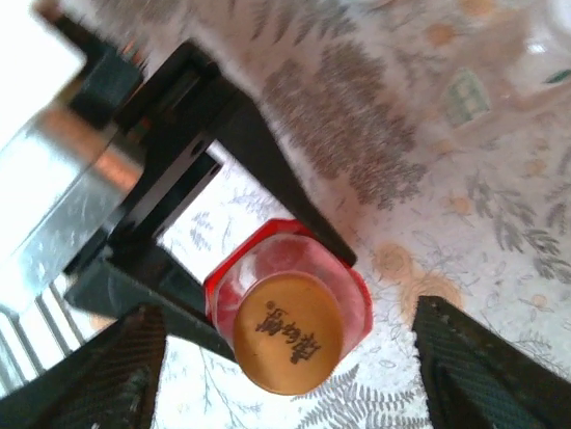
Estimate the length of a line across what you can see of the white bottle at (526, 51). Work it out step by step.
Actual size ~ 5.1 cm
Edges: (502, 20), (560, 96)
Apparent size = sqrt((560 - 502)**2 + (96 - 20)**2) = 96 px
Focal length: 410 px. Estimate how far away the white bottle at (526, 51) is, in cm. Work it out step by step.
Distance from the camera = focal length * actual size / apparent size = 410 * 5.1 / 96 = 21.8 cm
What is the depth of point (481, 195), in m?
0.310
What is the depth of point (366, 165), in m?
0.325
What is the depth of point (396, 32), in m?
0.331
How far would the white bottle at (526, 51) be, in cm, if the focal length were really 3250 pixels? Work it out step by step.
Distance from the camera = focal length * actual size / apparent size = 3250 * 5.1 / 96 = 172.7 cm
